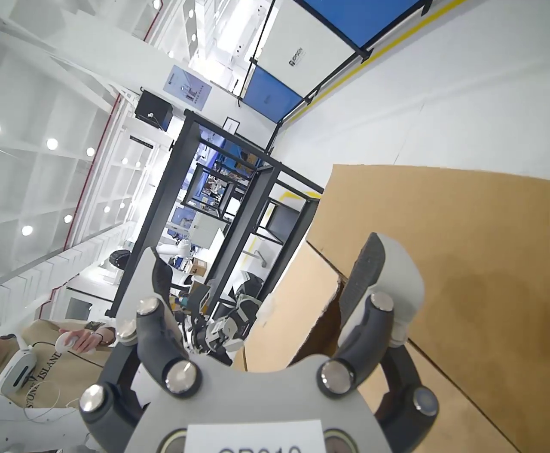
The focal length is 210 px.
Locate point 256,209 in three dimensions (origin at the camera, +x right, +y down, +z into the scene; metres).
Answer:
(-0.043, -0.043, 0.742)

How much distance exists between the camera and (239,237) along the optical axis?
2.542 feet

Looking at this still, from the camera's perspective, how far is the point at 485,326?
0.325ft

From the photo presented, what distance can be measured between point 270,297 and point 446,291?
27.9 cm

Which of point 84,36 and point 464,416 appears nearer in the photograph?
point 464,416

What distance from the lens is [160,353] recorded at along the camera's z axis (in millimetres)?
62

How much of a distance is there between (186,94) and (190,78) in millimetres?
203

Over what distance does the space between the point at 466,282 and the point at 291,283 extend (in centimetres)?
22.4

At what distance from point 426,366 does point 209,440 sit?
141 mm

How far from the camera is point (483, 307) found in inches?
4.03

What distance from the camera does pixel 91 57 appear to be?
8.127ft

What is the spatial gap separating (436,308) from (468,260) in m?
0.035

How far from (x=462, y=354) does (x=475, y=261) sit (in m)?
0.052

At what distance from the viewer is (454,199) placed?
0.423 ft

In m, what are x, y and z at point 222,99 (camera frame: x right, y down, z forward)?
(-0.613, -1.674, 2.786)

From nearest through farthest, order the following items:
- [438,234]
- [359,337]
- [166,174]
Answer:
[359,337]
[438,234]
[166,174]

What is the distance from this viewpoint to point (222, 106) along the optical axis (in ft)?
9.193

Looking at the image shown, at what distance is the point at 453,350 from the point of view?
0.111 m

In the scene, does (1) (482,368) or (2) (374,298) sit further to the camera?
(1) (482,368)

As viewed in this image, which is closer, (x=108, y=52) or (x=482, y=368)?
(x=482, y=368)

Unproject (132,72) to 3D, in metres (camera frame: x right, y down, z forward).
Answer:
(-1.773, -1.978, 2.601)

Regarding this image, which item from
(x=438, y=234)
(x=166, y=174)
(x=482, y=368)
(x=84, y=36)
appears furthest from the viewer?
(x=84, y=36)

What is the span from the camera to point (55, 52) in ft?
7.893
